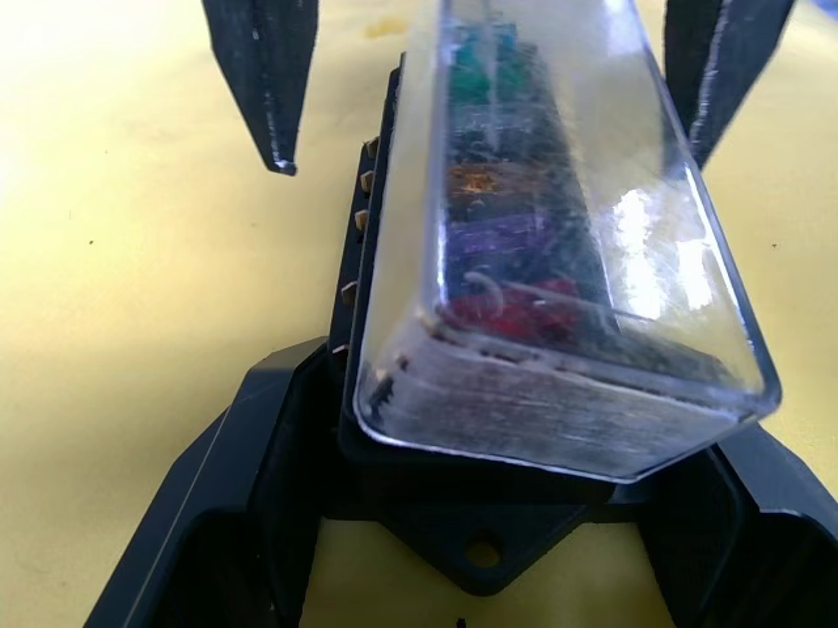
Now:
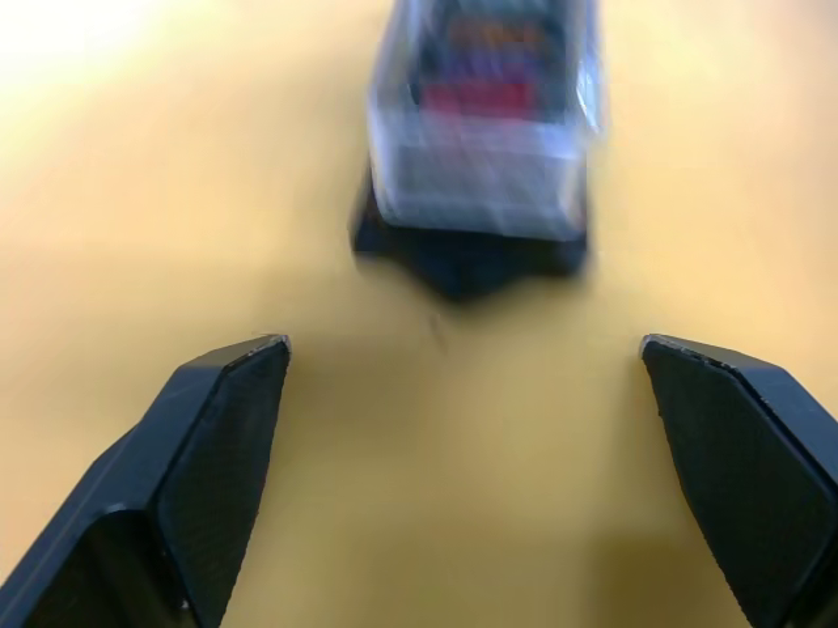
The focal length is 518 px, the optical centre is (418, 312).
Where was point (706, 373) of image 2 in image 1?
on the gripper
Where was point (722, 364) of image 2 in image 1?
on the gripper
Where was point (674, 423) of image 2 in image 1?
on the gripper
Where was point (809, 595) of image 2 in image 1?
on the gripper
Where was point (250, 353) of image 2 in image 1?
on the gripper
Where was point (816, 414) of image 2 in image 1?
on the gripper
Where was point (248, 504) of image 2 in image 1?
on the gripper
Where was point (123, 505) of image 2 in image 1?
on the gripper
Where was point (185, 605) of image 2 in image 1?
on the gripper
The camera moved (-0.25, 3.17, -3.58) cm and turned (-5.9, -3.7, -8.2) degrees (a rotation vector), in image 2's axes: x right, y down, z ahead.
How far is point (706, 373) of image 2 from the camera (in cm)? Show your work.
Same point in image 1: it moves with the camera, so can't triangulate
Depth by eye ≈ 7.8 cm
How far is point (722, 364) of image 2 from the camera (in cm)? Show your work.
Same point in image 1: it moves with the camera, so can't triangulate
Depth by eye ≈ 7.5 cm
